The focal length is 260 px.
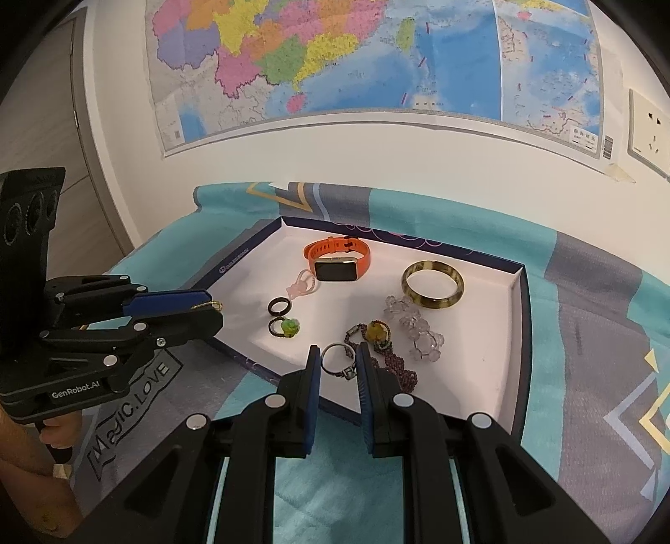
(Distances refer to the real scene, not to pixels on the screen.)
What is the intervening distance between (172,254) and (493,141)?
487mm

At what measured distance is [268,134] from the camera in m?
0.360

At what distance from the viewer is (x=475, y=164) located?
9.69 inches

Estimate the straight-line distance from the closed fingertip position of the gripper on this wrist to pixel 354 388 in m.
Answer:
0.057

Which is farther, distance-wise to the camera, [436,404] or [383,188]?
[383,188]

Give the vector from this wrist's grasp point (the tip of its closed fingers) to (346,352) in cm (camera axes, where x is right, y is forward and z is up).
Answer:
(0.7, 6.7, -1.3)

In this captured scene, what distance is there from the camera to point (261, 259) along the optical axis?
11.94 inches

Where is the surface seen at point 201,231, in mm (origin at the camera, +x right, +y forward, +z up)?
(-244, 408, 105)

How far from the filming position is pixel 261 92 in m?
0.309

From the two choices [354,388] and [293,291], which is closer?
[354,388]

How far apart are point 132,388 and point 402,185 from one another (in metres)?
0.397

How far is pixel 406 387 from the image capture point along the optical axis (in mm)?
163

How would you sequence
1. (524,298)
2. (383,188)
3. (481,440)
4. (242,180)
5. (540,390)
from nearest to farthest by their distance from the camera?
(481,440), (540,390), (524,298), (383,188), (242,180)

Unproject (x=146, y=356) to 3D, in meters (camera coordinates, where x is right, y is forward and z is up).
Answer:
(-0.093, 0.097, -0.033)

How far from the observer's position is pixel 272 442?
0.066 meters

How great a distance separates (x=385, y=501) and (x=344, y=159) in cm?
38.1

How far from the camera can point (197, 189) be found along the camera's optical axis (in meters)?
0.508

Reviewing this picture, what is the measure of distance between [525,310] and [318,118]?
1.138ft

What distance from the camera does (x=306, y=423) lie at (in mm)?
74

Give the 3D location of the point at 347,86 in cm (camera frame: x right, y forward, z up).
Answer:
(1.4, 25.6, 26.3)

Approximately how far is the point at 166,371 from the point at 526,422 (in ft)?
0.998

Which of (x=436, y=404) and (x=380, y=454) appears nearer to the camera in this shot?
(x=380, y=454)

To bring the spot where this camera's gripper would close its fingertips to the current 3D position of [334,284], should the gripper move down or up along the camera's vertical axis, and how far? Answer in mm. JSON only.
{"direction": "up", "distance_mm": 42}

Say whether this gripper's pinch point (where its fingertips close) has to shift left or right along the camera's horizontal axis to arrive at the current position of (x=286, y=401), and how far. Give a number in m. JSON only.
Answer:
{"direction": "left", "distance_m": 0.018}

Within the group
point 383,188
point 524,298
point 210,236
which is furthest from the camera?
point 210,236

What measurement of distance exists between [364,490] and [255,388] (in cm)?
11.1

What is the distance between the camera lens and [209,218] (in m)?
0.451
